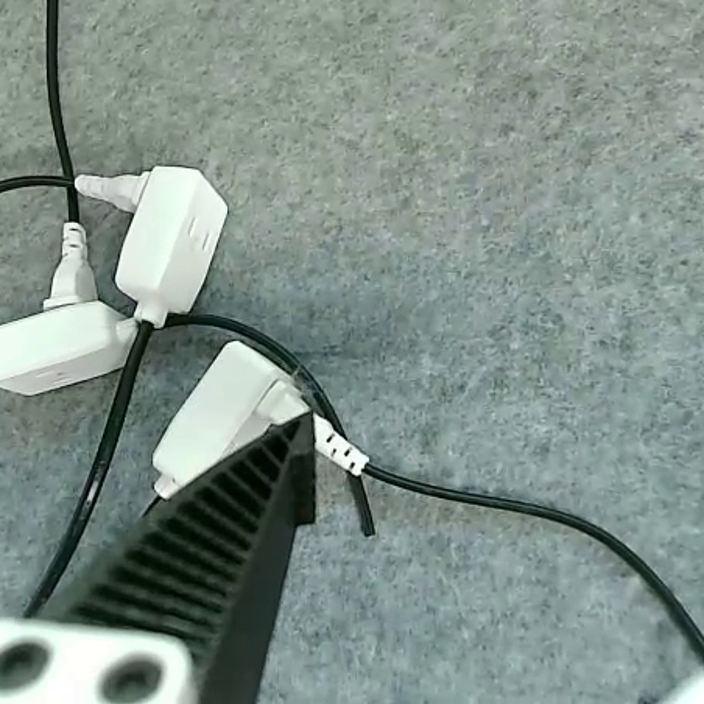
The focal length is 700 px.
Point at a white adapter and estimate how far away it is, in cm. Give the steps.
Location: (172, 237)
Edge pixels: (142, 175), (194, 300)
Apparent size = sqrt((194 - 142)^2 + (300 - 175)^2) = 135 px
Physical size ≈ 4.9 cm
Depth = focal length * physical size / apparent size = 700 * 4.9 / 135 = 25.4 cm
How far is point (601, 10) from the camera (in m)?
0.252
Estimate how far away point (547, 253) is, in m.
0.236
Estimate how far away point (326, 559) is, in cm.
23.1
